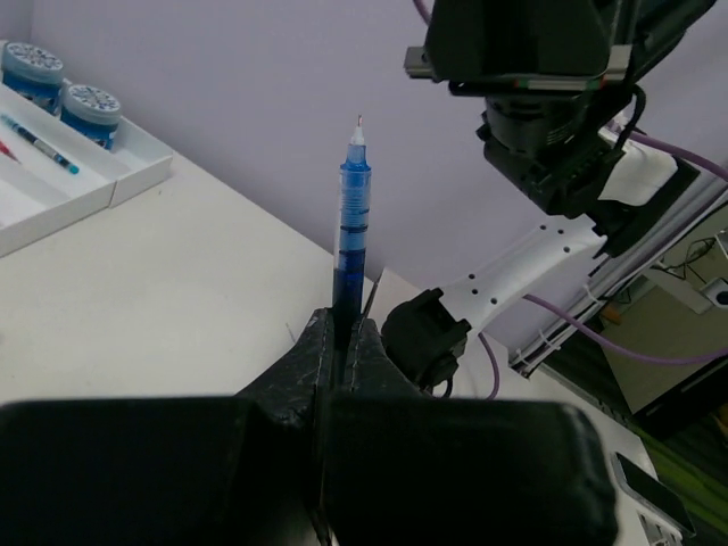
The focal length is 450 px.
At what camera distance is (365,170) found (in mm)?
124

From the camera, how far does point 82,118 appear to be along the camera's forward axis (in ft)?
1.80

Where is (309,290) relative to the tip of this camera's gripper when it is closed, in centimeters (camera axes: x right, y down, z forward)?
(-7.1, 0.3, 48.6)

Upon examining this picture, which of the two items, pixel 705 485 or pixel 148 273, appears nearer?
pixel 148 273

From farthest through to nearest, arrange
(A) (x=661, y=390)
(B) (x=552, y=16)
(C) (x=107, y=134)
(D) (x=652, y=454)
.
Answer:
(A) (x=661, y=390)
(D) (x=652, y=454)
(C) (x=107, y=134)
(B) (x=552, y=16)

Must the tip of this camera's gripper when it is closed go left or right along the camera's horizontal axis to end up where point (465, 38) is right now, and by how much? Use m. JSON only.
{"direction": "right", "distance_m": 0.038}

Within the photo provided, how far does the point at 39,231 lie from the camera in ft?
1.45

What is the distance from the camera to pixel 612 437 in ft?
2.56

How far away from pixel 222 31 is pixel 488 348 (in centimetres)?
62.1

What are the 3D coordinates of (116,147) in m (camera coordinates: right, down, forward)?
(-0.350, -0.184, 0.626)

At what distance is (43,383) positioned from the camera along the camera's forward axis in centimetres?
35.0

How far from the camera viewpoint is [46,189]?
0.47 meters

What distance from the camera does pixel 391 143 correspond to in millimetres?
687

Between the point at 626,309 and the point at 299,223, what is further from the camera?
the point at 626,309

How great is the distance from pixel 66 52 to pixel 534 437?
0.94m

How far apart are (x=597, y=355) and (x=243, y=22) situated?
3.52m

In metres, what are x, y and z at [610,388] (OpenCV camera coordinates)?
(1.709, 0.773, 3.075)

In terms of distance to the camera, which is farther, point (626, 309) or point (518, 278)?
point (626, 309)

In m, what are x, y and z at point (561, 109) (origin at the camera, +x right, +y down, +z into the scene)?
(0.097, -0.083, 0.219)

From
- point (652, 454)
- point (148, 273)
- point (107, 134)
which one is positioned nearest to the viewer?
point (148, 273)

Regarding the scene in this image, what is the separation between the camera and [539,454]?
0.03m

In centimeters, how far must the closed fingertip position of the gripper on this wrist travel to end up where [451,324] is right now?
32.4

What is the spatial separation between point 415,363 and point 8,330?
362 millimetres

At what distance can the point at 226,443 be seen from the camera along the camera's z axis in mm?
39

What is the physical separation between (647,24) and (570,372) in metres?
3.03

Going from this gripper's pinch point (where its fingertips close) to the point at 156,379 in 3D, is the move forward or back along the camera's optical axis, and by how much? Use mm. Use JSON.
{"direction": "forward", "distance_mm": 257}

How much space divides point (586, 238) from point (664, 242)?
265 mm
